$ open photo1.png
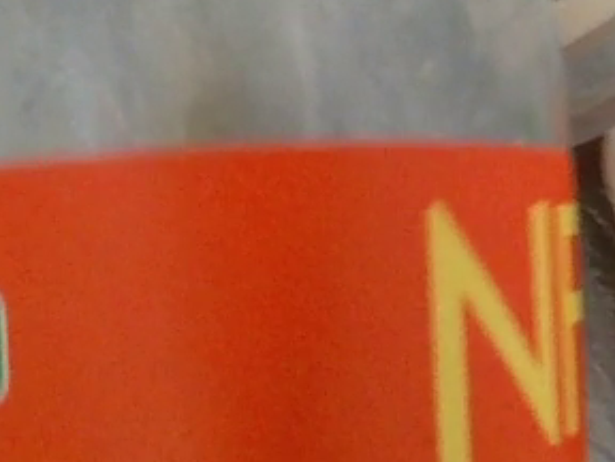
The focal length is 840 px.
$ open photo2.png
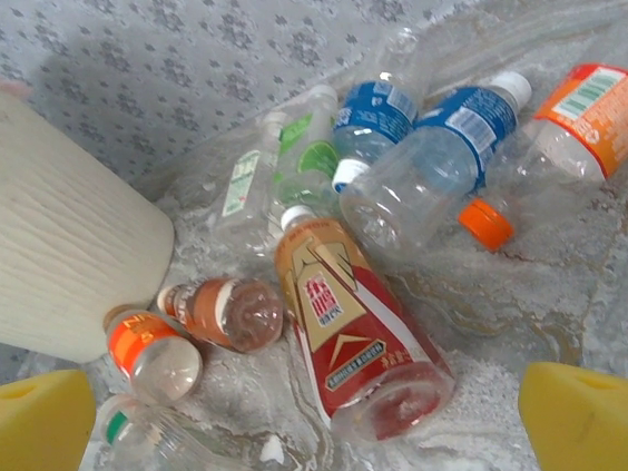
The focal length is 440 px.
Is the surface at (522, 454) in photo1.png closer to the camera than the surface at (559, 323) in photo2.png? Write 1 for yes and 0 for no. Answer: 1
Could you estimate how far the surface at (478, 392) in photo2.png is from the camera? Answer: 245 mm
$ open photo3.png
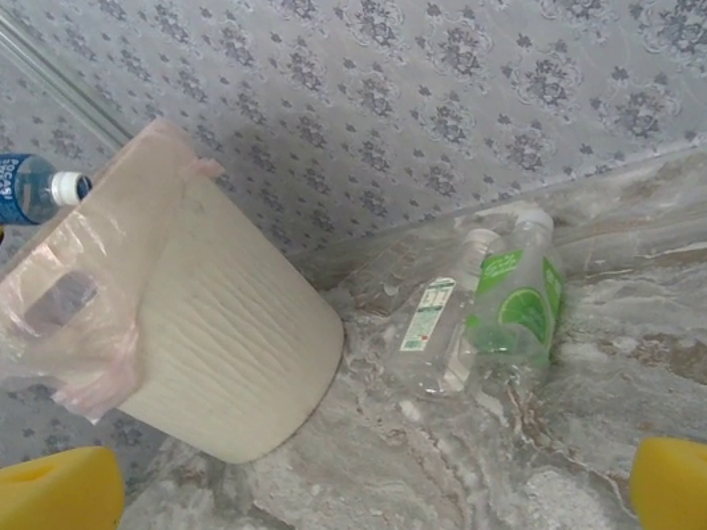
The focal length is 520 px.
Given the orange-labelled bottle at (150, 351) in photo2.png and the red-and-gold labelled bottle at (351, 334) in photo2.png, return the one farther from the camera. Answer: the orange-labelled bottle
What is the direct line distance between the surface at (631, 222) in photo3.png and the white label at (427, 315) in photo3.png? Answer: 190 mm
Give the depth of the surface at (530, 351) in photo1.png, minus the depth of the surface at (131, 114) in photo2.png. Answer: -607 mm
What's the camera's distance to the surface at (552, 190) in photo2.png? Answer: 245 mm
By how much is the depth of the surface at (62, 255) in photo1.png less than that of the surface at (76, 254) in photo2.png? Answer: 378 mm
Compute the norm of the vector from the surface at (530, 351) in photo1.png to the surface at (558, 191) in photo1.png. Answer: 13 mm
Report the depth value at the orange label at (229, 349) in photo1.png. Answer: 52 mm
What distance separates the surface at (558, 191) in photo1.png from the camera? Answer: 66 mm
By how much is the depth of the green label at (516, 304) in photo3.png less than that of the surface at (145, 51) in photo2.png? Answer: 193 mm
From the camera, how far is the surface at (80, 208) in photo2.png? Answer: 439 mm
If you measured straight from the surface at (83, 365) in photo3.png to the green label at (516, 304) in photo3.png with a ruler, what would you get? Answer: 360 mm
